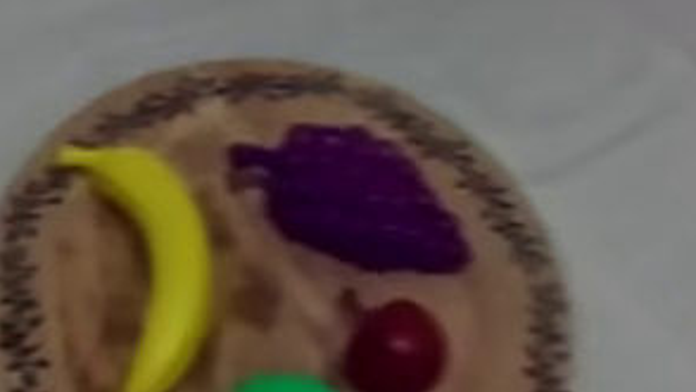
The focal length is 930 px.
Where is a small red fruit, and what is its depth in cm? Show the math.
Location: (397, 338)
Opposite edges: (348, 352), (445, 352)
Span in pixels = 445 - 348 = 97 px
Physical span ~ 4.5 cm
Distance from the camera = focal length * physical span / span in pixels = 930 * 4.5 / 97 = 43.1 cm
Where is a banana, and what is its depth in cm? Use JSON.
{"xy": [138, 179], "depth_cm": 44.6}
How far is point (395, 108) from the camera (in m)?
0.52
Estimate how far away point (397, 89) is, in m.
0.53
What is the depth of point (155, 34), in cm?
52.2
